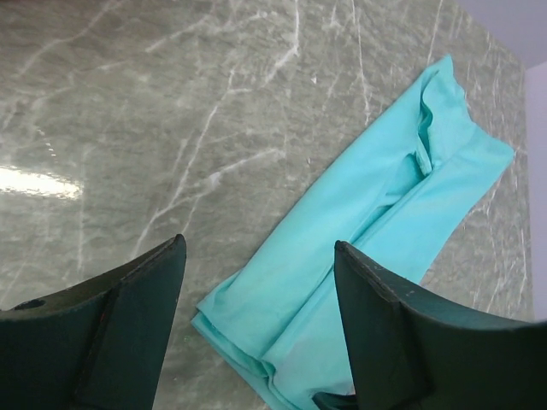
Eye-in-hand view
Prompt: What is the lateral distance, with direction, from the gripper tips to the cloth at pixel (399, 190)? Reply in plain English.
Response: The left/right gap between the gripper fingers and the cloth measures 7.0 inches to the right.

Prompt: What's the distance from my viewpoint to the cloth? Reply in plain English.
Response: The z-distance from the camera to the cloth is 18.1 inches.

